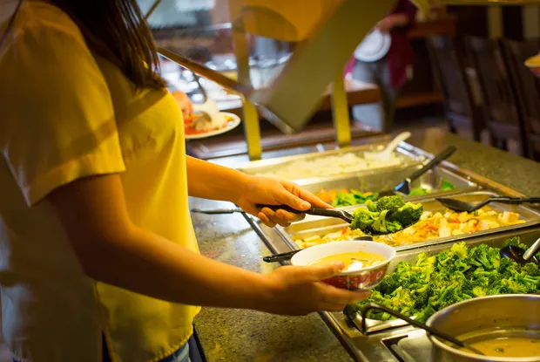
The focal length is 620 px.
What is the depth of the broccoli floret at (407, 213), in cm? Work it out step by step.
Opposite edges: (390, 221), (421, 204)
Real span ≈ 9.2 cm
Span in the image = sqrt((421 - 390)^2 + (221 - 204)^2) = 35 px
Depth = focal length * real span / span in the image = 620 * 9.2 / 35 = 163.0 cm
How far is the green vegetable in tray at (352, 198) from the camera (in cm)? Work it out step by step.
Opposite edges: (333, 198), (378, 197)
Real span ≈ 16.8 cm
Span in the image = sqrt((378 - 333)^2 + (198 - 197)^2) = 45 px
Depth = focal length * real span / span in the image = 620 * 16.8 / 45 = 231.5 cm
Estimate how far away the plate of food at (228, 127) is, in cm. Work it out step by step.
Opposite edges: (187, 139), (237, 115)
Real span ≈ 24.5 cm
Span in the image = sqrt((237 - 187)^2 + (139 - 115)^2) = 55 px
Depth = focal length * real span / span in the image = 620 * 24.5 / 55 = 276.2 cm
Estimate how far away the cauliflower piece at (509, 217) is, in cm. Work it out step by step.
Opposite edges: (500, 219), (521, 219)
Real span ≈ 6.4 cm
Span in the image = 521 - 500 = 21 px
Depth = focal length * real span / span in the image = 620 * 6.4 / 21 = 189.0 cm
